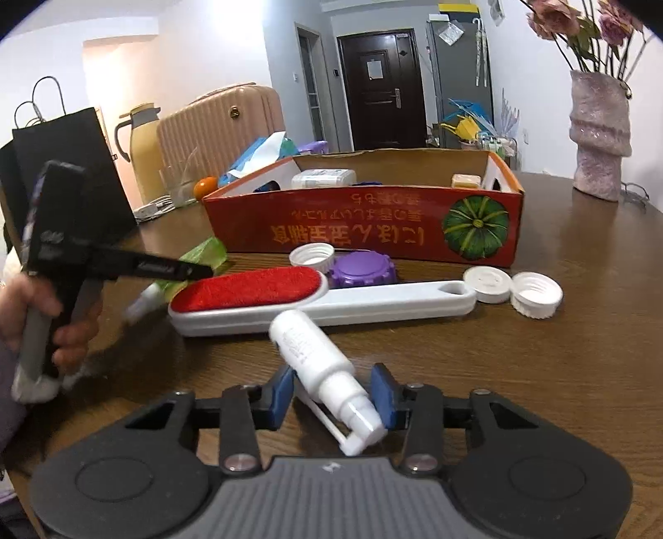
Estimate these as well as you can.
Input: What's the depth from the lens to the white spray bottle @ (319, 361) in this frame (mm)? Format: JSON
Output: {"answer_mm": 135}
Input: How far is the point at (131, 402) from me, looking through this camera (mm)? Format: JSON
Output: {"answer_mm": 179}
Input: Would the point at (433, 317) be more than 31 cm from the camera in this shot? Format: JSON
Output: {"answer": false}
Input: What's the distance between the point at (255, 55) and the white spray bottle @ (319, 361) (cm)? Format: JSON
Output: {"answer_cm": 311.3}
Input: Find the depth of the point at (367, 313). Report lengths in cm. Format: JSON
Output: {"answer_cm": 20.4}
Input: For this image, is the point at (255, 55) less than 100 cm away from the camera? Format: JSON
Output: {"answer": false}
